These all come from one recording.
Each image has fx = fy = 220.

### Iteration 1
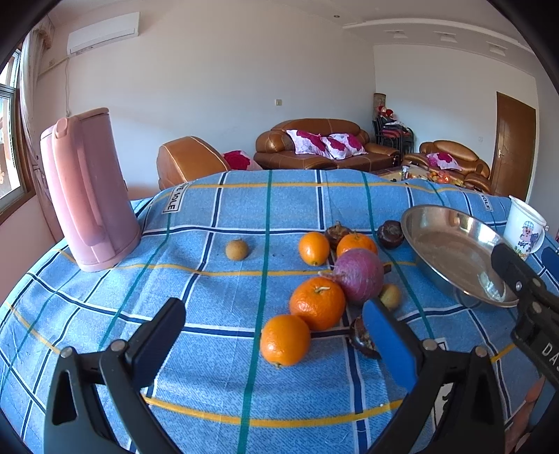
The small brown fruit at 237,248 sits 9.9 inches from the camera.
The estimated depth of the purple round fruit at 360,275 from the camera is 6.7 inches.

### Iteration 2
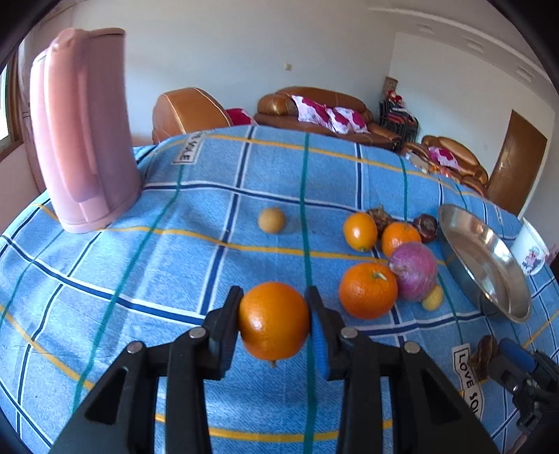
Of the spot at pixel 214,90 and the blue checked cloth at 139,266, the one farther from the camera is the spot at pixel 214,90.
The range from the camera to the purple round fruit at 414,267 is 5.7 inches.
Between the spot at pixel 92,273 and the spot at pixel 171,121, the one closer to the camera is the spot at pixel 92,273.

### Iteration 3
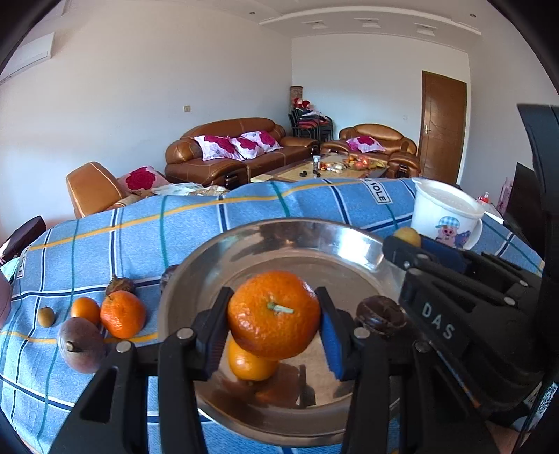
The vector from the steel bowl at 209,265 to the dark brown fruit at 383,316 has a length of 6.6 inches.

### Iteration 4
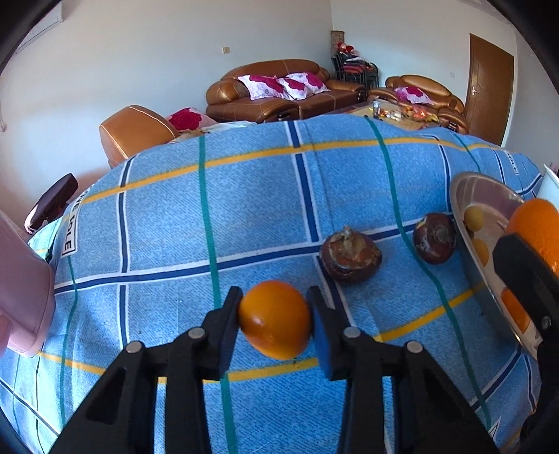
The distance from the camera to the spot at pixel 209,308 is 5.3 inches.
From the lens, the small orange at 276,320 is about 3.6 inches away.
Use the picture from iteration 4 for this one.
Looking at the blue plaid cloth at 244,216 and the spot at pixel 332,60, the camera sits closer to the blue plaid cloth at 244,216.
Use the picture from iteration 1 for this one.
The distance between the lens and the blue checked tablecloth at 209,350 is 6.2 inches.
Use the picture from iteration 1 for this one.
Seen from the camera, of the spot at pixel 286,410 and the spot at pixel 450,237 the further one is the spot at pixel 450,237.
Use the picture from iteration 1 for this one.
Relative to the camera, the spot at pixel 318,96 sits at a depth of 106.0 inches.
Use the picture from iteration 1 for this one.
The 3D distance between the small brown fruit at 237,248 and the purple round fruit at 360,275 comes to 5.7 inches.
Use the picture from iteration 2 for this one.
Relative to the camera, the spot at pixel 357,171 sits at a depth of 10.7 inches.
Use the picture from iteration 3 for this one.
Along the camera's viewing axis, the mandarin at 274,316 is 3.4 inches out.
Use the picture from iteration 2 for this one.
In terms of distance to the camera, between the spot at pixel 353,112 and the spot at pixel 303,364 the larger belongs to the spot at pixel 353,112.
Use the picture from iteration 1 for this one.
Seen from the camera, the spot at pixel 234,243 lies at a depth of 10.0 inches.
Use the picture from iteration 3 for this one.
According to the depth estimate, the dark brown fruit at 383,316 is 5.6 inches from the camera.
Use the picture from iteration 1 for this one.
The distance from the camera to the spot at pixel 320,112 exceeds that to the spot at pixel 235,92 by 29.8 inches.
